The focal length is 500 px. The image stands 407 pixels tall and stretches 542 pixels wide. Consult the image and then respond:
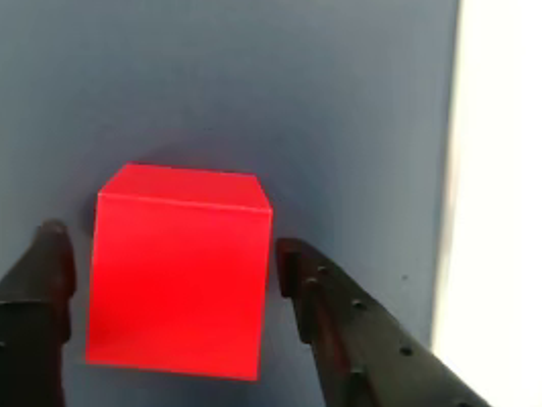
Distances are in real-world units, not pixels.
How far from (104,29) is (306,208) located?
8.8cm

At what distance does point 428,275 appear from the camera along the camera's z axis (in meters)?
0.18

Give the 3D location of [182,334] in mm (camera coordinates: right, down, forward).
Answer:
(-22, 30, 127)

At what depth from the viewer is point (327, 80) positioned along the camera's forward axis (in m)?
0.16

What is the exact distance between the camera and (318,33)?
0.16 m

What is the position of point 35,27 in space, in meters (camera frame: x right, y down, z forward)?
(-0.076, -0.055, 0.145)

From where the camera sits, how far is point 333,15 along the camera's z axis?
0.524 ft

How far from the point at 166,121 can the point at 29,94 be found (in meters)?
0.04

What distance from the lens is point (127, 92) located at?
15.4 centimetres

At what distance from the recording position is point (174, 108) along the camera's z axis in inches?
6.21

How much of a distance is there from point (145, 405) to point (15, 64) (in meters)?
0.12

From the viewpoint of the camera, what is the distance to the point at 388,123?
169mm

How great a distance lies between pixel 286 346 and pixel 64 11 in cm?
12.9

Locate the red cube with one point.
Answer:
[178,273]

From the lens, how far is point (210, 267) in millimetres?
124
